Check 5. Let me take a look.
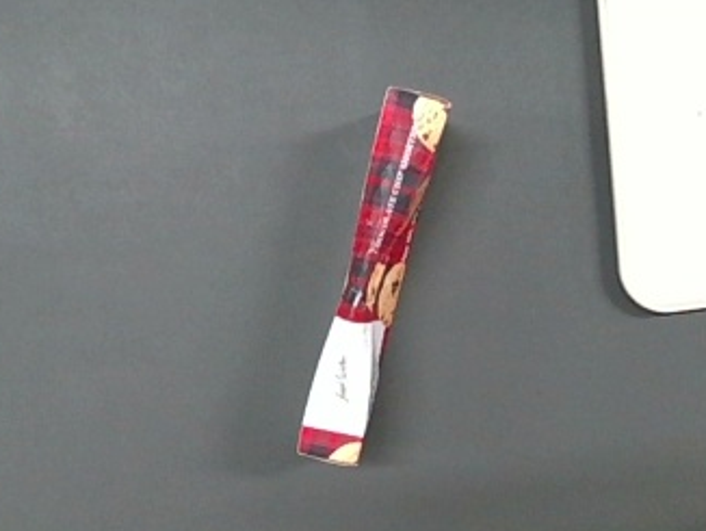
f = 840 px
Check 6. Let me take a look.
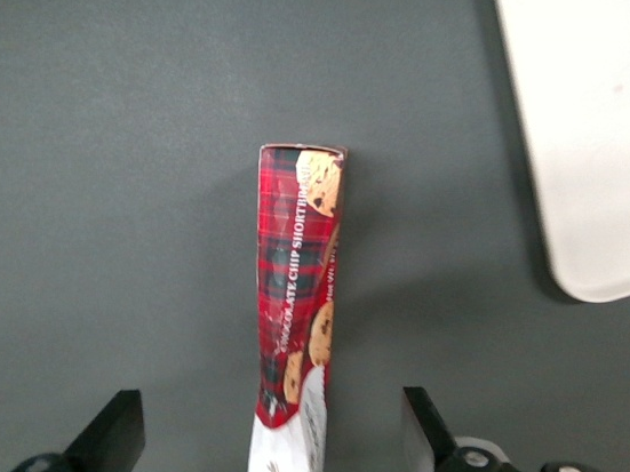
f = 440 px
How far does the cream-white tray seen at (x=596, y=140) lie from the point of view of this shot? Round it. 30cm.
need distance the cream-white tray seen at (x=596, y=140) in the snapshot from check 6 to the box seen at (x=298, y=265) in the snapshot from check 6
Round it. That's roughly 23cm.
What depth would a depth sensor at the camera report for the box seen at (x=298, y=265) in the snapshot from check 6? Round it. Approximately 21cm.
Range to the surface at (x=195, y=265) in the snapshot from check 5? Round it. Depth: 60cm.
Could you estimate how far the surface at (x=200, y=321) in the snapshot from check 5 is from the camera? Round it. 60cm from the camera.
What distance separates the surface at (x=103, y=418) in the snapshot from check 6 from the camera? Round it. It's roughly 12cm from the lens.
